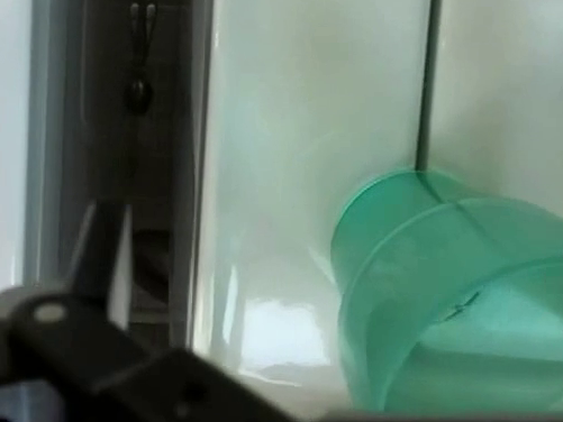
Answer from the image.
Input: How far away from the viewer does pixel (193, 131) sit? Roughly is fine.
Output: Around 0.33 m
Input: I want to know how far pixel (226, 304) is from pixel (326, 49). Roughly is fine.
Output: Around 0.11 m
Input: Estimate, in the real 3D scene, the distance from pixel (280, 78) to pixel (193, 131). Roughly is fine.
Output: Around 0.04 m
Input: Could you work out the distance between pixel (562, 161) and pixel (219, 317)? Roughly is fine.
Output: Around 0.15 m
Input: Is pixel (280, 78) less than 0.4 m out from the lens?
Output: Yep
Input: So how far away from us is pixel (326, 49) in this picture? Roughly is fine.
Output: Around 0.31 m
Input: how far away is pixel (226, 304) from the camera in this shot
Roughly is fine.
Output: Around 0.33 m
